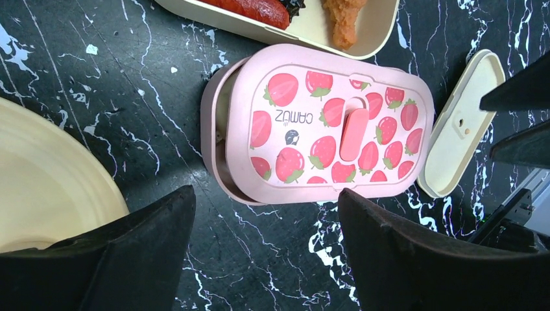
Relative to where the hand is now, is the yellow plate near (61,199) left or right? Use a full sentence. Answer: Relative to the end effector, the yellow plate falls on the left.
What's the camera depth reading for the yellow plate? Tell me briefly. Answer: The depth at the yellow plate is 173mm.
Tell me the along-axis distance from the gripper's tips to the pink lid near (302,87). Use a full sentence. Answer: To be level with the pink lid, the gripper must still advance 69mm.
